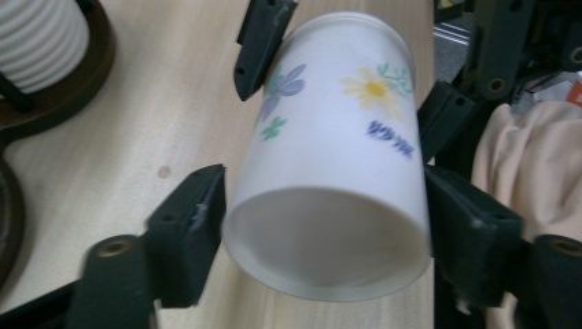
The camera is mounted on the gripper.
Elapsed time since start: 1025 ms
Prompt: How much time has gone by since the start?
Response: 1025 ms

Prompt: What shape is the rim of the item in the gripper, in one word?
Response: Round

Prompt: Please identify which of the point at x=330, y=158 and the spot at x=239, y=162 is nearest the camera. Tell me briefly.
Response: the point at x=330, y=158

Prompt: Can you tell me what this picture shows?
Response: A black robotic gripper holds a white paper cup printed with colorful flowers, tilted above a light wooden surface.

